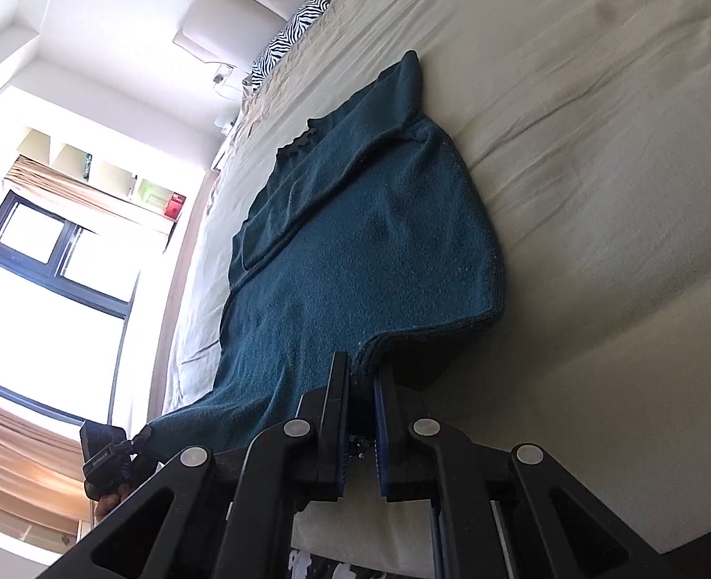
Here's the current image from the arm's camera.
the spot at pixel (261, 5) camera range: 126 cm.
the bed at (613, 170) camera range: 15 cm.
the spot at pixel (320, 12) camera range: 110 cm.
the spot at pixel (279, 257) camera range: 47 cm.
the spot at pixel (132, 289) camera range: 243 cm.
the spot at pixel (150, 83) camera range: 174 cm.
